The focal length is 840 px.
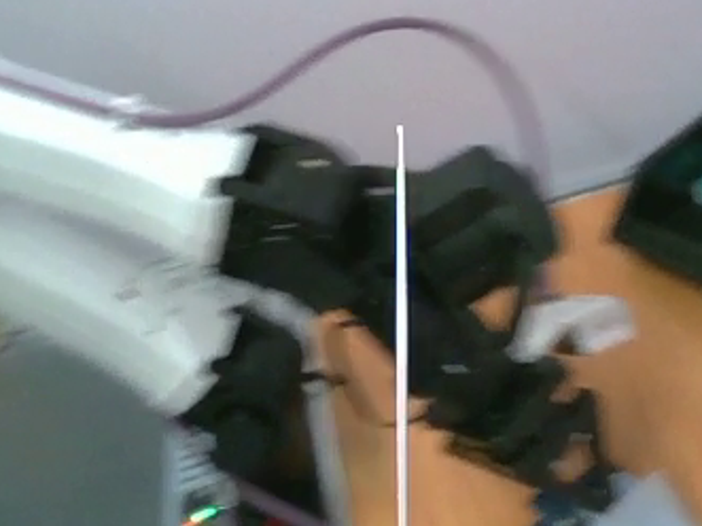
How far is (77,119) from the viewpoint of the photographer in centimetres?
41.4

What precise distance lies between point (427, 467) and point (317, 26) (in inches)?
15.18

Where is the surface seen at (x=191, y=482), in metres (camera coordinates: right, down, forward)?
(-0.121, 0.169, 0.641)

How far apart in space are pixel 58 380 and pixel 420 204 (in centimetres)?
48.2

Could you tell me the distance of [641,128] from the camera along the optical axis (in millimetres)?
846

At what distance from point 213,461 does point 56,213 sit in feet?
0.595

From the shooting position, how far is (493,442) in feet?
1.453

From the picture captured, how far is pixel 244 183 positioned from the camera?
41.0 cm

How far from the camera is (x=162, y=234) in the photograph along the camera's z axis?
0.420m

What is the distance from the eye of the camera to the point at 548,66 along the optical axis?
787 mm

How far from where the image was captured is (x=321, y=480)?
605 millimetres

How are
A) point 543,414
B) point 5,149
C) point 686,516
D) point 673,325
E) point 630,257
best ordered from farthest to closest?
point 630,257, point 673,325, point 686,516, point 543,414, point 5,149

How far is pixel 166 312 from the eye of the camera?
489 millimetres

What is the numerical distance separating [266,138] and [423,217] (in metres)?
0.092

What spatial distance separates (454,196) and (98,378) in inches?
18.50

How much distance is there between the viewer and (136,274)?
48.9 centimetres

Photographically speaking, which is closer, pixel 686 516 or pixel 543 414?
pixel 543 414

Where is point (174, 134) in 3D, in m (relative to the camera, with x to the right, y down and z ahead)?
(-0.087, -0.063, 0.421)

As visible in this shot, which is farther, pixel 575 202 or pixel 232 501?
pixel 575 202

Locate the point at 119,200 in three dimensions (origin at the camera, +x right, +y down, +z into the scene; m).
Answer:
(-0.112, -0.030, 0.414)

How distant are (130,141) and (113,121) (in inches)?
0.65

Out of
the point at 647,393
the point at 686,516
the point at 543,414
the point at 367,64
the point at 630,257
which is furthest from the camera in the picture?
the point at 367,64

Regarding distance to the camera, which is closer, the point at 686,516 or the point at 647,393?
the point at 686,516
